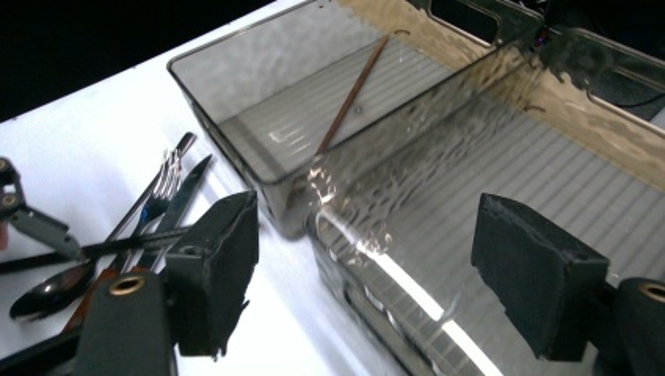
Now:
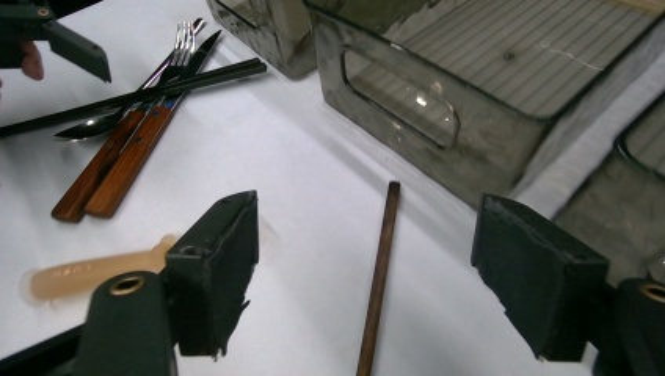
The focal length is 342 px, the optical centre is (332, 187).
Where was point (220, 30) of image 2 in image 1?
[211, 154]
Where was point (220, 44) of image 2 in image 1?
[210, 171]
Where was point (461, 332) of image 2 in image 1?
out of view
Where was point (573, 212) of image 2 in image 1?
out of view
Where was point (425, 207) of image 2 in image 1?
out of view
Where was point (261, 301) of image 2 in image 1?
out of view
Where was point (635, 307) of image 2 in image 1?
on the gripper
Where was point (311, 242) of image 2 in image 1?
out of view
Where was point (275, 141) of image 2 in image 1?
[263, 332]
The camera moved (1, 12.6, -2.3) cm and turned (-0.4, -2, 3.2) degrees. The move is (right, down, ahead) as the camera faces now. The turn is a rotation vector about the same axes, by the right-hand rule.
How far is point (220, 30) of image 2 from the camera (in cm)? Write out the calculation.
Same point in image 1: (211, 154)
Lens distortion: small
Corrected for the turn = (211, 154) rotated by (0.4, 2, -3.2) degrees = (223, 158)
Disparity in y = 158 - 30 = 128 px
Pixels from centre = 158 - 187 = -29 px
Depth = (focal length * move down - pixels from centre * move ahead) / disparity = (342 * 12.6 - (-29) * (-2.3)) / 128 = (4309.2 - 66.7) / 128 = 4242.5 / 128 = 33.1 cm
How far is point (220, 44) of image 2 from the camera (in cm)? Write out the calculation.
Same point in image 1: (210, 171)
Lens distortion: small
Corrected for the turn = (210, 171) rotated by (0.4, 2, -3.2) degrees = (223, 175)
Disparity in y = 175 - 44 = 131 px
Pixels from centre = 175 - 187 = -12 px
Depth = (focal length * move down - pixels from centre * move ahead) / disparity = (342 * 12.6 - (-12) * (-2.3)) / 131 = (4309.2 - 27.6) / 131 = 4281.6 / 131 = 32.7 cm
